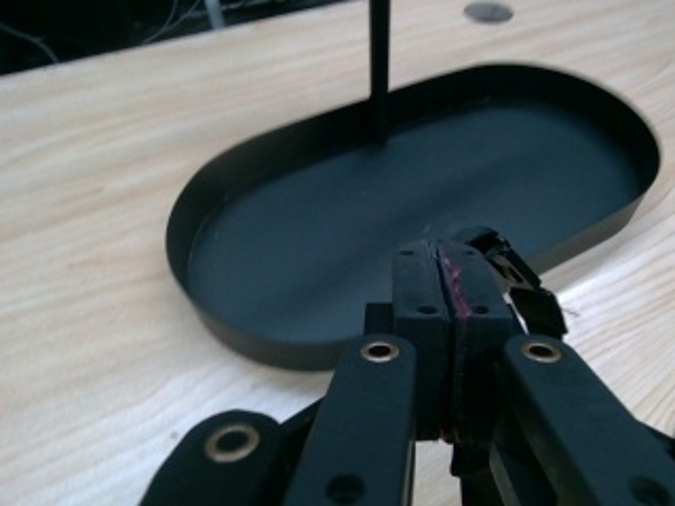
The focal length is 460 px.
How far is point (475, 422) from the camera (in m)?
0.082
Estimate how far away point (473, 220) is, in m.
0.273
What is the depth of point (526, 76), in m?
0.334
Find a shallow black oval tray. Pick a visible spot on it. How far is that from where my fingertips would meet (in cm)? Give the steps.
Where the fingertips would meet: at (427, 283), depth ≈ 11.4 cm
Shallow black oval tray: at (517, 152), depth ≈ 31.4 cm
Ahead = object depth − fingertip depth = 31.4 − 11.4 = 20.0 cm
Right of the fingertips ≈ 7.9 cm
Down from the fingertips ≈ -7.7 cm
Distance = √(ahead² + right² + down²) = √(20.0² + 7.9² + (-7.7)²) = 22.8 cm
